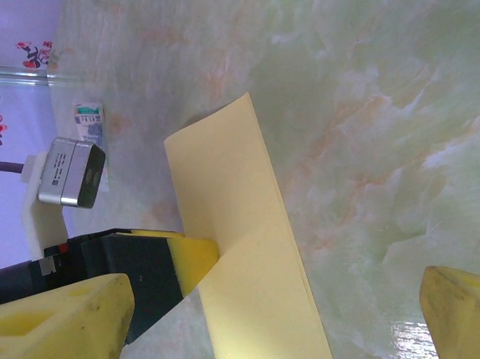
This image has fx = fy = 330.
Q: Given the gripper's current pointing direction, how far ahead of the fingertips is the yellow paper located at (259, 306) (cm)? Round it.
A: 9 centimeters.
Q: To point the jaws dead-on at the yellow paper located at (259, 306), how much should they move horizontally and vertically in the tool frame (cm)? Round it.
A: 1 centimeter left; 11 centimeters down.
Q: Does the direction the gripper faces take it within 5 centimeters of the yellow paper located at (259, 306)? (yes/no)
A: no
